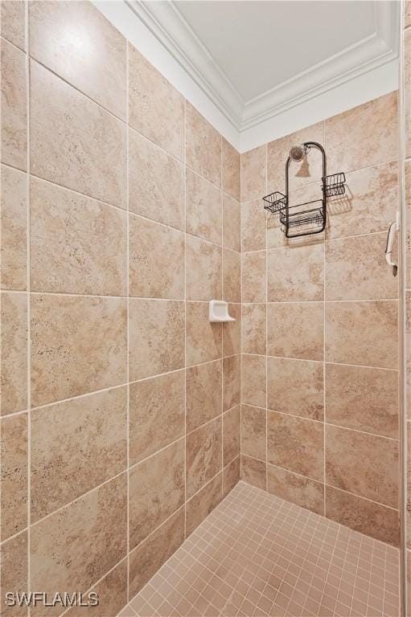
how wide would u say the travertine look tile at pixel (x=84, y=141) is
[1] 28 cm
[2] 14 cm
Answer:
[1]
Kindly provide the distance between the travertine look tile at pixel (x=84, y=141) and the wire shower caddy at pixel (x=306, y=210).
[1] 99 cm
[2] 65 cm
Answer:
[1]
